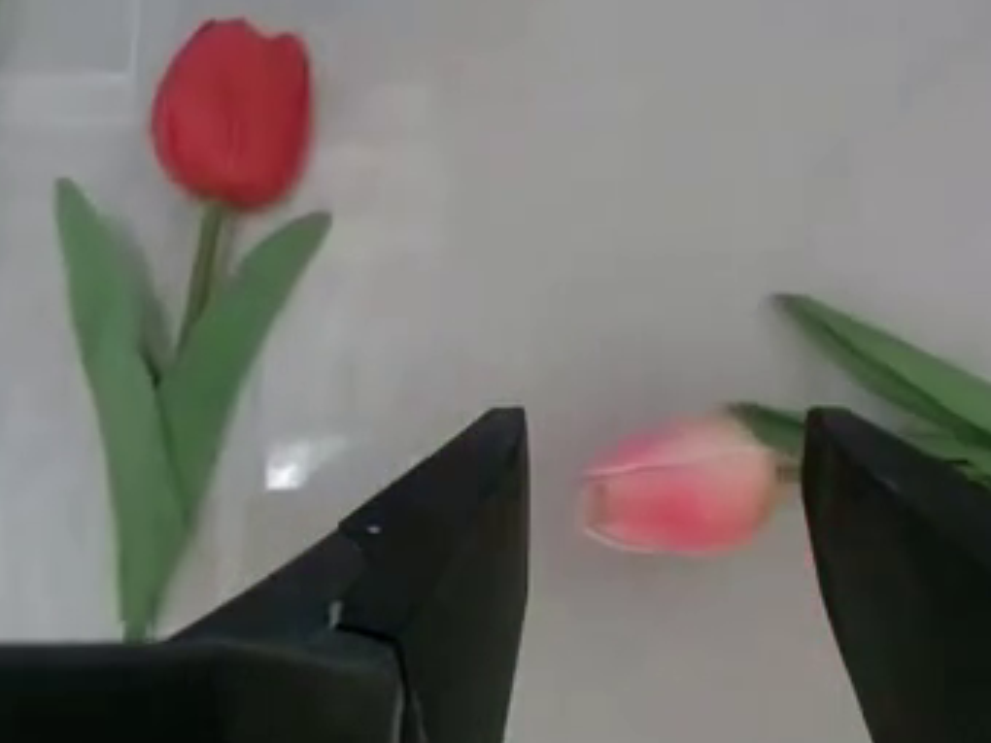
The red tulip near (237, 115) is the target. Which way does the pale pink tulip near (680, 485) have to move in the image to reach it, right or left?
left
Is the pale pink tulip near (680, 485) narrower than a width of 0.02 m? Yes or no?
No.
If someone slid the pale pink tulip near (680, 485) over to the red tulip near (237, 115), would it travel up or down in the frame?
up
